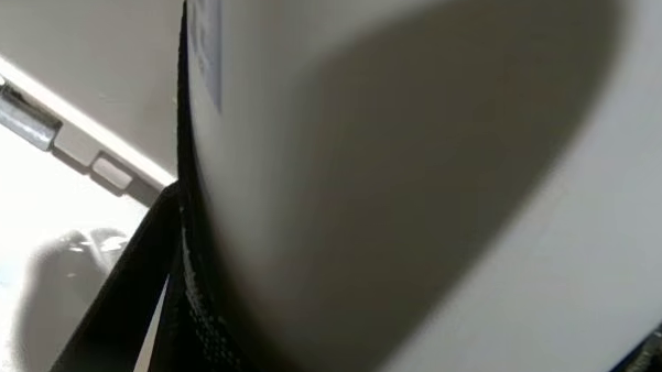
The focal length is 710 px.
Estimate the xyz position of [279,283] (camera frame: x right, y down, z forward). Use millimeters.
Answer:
(-5, 10, 68)

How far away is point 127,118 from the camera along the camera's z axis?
33.9 cm

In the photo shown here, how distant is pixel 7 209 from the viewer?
352 mm

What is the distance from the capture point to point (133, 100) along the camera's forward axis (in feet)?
1.08

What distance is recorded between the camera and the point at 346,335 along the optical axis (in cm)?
6.8

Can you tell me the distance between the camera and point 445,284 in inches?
2.42

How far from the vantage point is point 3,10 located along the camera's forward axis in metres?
0.31

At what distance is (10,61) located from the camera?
333 millimetres

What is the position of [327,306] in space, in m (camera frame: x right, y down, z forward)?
(-0.001, 0.012, 0.067)

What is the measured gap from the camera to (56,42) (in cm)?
31.8

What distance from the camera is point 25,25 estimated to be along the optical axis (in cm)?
31.5

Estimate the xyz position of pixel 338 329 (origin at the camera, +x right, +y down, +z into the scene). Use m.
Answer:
(0.000, 0.014, 0.068)
